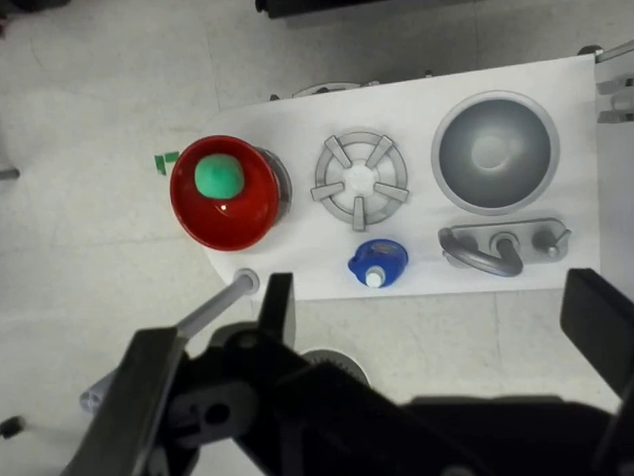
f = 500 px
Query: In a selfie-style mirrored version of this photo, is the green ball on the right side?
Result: Yes.
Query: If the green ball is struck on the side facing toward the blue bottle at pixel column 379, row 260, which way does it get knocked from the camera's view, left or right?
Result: Left.
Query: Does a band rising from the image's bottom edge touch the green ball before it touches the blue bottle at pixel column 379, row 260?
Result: No.
